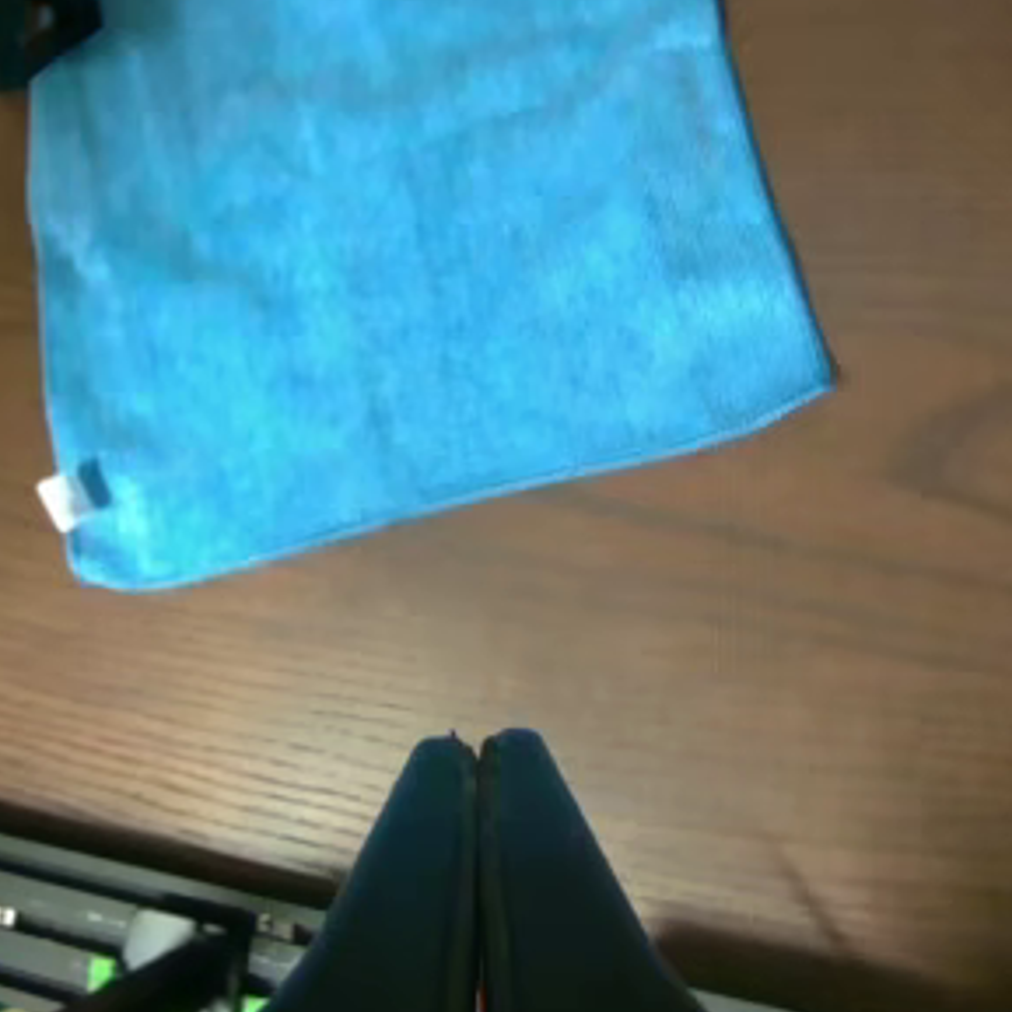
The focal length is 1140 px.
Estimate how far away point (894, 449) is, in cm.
38.2
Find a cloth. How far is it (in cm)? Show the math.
Position in the image: (421, 281)
Edge pixels: (41, 259), (734, 74)
Apparent span = sqrt((734 - 41)**2 + (259 - 74)**2) = 717 px
Physical span ~ 30.0 cm
Distance = focal length * physical span / apparent span = 1140 * 30.0 / 717 = 47.7 cm
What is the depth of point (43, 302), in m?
0.492
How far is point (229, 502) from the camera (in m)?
0.450
